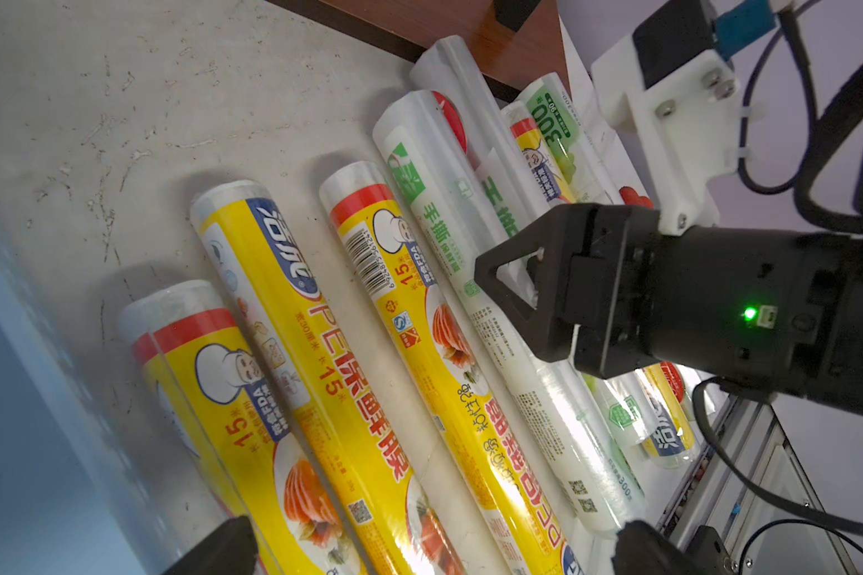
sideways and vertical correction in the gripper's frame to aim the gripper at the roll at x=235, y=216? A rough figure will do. It's 10 cm left and 5 cm up.
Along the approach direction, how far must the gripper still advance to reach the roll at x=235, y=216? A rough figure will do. It's 12 cm.
